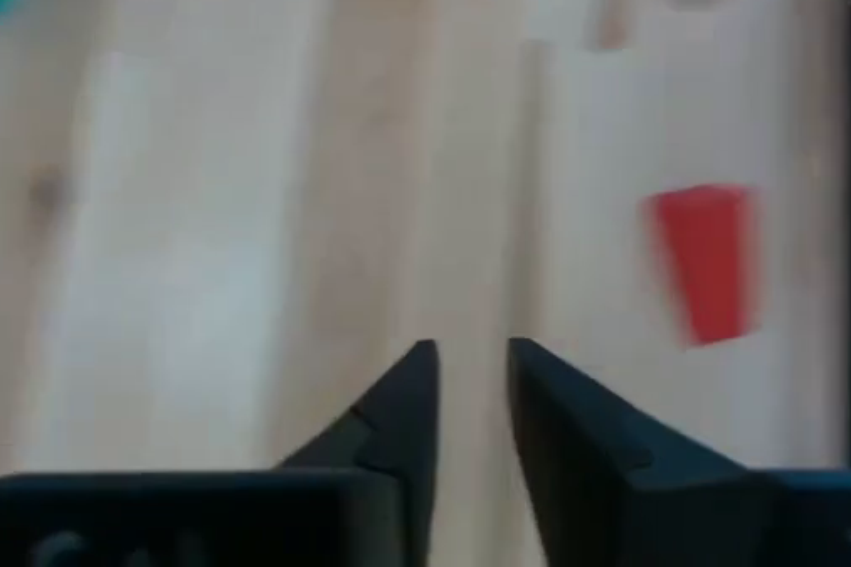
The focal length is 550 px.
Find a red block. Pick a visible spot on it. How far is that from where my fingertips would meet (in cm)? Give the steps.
Where the fingertips would meet: at (473, 365), depth ≈ 11.0 cm
Red block: at (703, 212), depth ≈ 23.0 cm
Ahead = object depth - fingertip depth = 23.0 - 11.0 = 12.0 cm
Right of the fingertips ≈ 10.9 cm
Down from the fingertips ≈ -4.3 cm
Total distance = sqrt(ahead^2 + right^2 + down^2) = sqrt(12.0^2 + 10.9^2 + (-4.3)^2) = 16.8 cm
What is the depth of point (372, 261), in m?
0.221
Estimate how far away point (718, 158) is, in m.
0.234
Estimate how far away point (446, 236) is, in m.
0.224
